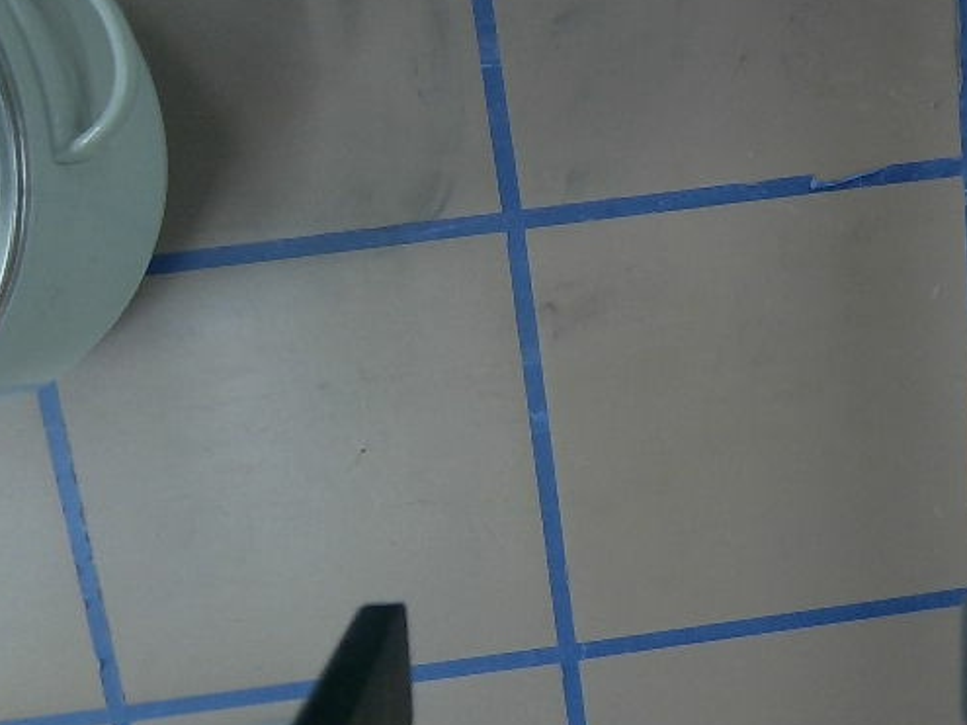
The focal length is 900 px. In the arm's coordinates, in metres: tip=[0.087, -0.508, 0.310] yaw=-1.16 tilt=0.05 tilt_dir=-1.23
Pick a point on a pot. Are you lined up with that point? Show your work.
Pot: at (73, 151)
Where the gripper would land: (605, 338)
Error right in the image ≈ -0.193 m
Error up in the image ≈ 0.092 m
Image right, in the arm's axes = (cos(yaw), sin(yaw)) = (cos(-1.16), sin(-1.16)) = (0.399, -0.917)
Image up, in the arm's axes = (-sin(yaw), cos(yaw)) = (0.917, 0.399)
Move = error right × image right + error up × image up = -0.193 × (0.399, -0.917) + 0.092 × (0.917, 0.399) = (0.007, 0.214) m
New position = tip + move = (0.087, -0.508) + (0.007, 0.214) = (0.094, -0.294) m
Distance to move = √(0.007² + 0.214²) = 0.214 m
Lined up (within 0.02 m)? 0.214 ≥ 0.02, so no
